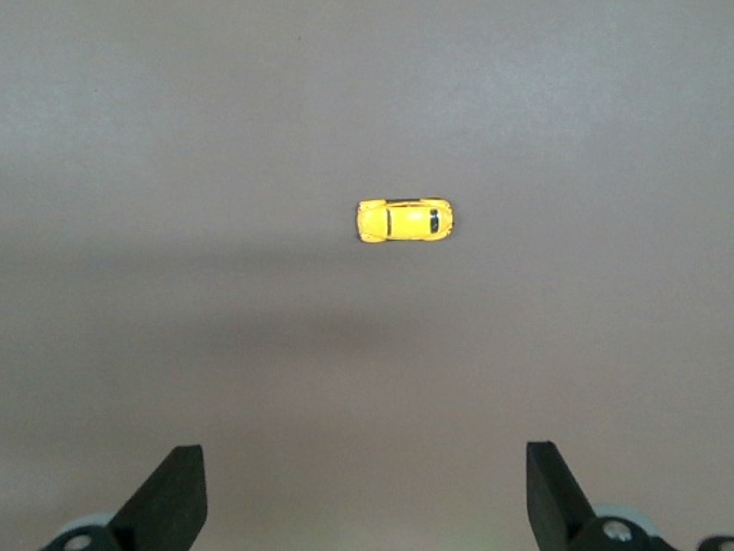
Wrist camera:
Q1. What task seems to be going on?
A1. The gripper may be getting ready to pick up the small yellow toy car.

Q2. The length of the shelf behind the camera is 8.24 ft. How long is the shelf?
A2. 8.24 ft

Q3. Has the car at pixel x=403, y=220 got more than 70 centimetres of space between it and the camera? (Y/N)
A3. N

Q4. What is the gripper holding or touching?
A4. The gripper isn't holding anything; its fingers are open and apart.

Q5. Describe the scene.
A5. A small yellow toy car sits on a plain grey surface, seen from above. Two dark gripper fingers reach in from the bottom corners. Soft shadows and patches of light fall across the surface.

